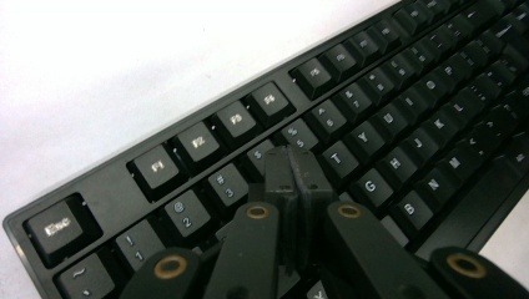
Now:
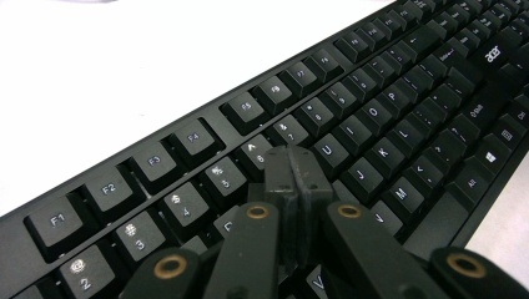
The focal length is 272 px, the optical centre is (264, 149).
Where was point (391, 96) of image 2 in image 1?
[447, 70]
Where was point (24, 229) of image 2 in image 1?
[128, 171]
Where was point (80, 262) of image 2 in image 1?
[181, 202]
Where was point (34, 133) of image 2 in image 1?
[113, 87]
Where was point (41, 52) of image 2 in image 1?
[111, 9]
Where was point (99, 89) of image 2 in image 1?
[167, 48]
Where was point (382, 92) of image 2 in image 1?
[439, 66]
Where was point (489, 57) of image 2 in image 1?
out of view
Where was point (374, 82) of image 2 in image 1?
[432, 56]
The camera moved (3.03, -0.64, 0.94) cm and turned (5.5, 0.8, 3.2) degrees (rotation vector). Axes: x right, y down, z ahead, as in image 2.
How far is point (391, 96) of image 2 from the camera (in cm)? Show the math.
Same point in image 1: (447, 70)
Lens distortion: small
Corrected for the turn = (447, 70) rotated by (-5.5, -0.8, -3.2) degrees = (433, 89)
Parallax in x = 433 - 391 = 42 px
Pixels from centre = 433 - 264 = 169 px
Depth = (focal length · move right - pixels from centre · move ahead) / parallax = (272 · 3.03 - 169 · 0.94) / 42 = (824.16 - 158.86) / 42 = 665.3 / 42 = 15.8 cm
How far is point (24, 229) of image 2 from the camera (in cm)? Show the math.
Same point in image 1: (128, 171)
Lens distortion: small
Corrected for the turn = (128, 171) rotated by (-5.5, -0.8, -3.2) degrees = (123, 206)
Parallax in x = 123 - 24 = 99 px
Pixels from centre = 123 - 264 = -141 px
Depth = (focal length · move right - pixels from centre · move ahead) / parallax = (272 · 3.03 - (-141) · 0.94) / 99 = (824.16 - (-132.54)) / 99 = 956.7 / 99 = 9.7 cm
